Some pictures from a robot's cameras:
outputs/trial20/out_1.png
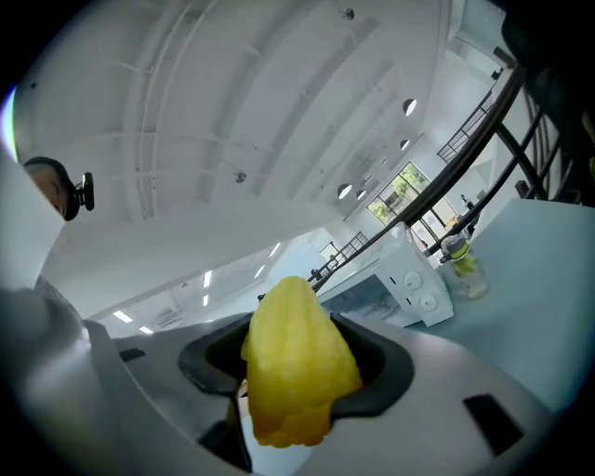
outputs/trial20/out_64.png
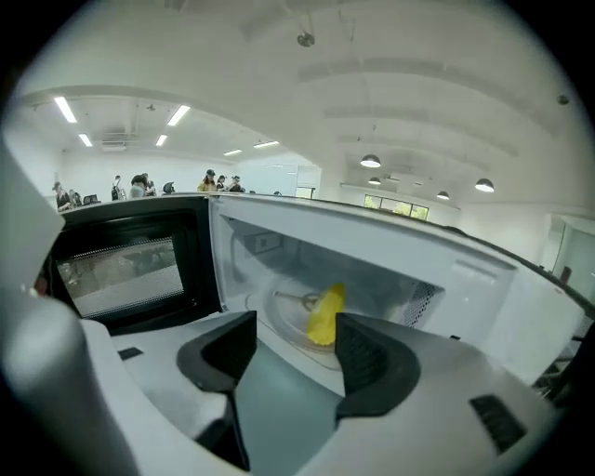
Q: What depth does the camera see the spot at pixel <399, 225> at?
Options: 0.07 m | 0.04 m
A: 0.07 m
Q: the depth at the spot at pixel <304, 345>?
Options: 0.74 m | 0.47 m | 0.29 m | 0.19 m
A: 0.19 m
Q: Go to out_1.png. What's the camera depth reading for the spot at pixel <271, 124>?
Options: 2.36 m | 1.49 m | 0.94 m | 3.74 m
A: 2.36 m
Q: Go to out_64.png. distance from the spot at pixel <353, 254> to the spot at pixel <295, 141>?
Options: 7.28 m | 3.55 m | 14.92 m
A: 3.55 m
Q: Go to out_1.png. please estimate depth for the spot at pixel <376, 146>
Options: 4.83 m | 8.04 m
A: 4.83 m
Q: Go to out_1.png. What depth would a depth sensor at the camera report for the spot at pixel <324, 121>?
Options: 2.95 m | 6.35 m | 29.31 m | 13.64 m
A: 2.95 m
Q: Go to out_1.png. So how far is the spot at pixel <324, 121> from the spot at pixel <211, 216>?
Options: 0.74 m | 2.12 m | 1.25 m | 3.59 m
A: 3.59 m
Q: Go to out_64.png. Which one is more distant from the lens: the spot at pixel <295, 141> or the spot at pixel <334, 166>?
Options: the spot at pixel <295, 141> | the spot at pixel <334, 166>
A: the spot at pixel <334, 166>
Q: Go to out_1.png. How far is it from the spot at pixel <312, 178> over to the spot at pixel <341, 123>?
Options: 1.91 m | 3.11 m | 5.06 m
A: 1.91 m
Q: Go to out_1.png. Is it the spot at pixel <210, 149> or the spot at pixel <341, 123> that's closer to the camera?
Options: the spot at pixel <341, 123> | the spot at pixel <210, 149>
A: the spot at pixel <210, 149>
